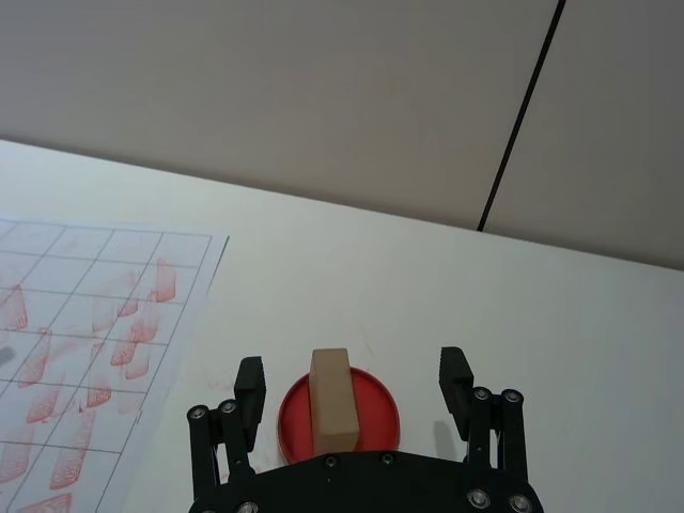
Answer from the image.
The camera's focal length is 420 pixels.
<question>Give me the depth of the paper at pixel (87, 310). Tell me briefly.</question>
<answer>The camera is 289 mm from the paper at pixel (87, 310).</answer>
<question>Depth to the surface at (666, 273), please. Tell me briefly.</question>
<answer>Its depth is about 362 mm.</answer>
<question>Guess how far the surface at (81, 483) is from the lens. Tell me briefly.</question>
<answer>Around 224 mm.</answer>
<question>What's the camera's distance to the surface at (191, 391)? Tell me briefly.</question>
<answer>Approximately 262 mm.</answer>
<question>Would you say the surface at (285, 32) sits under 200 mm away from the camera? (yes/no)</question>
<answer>No</answer>
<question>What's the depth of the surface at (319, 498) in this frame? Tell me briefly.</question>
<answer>Maybe 102 mm.</answer>
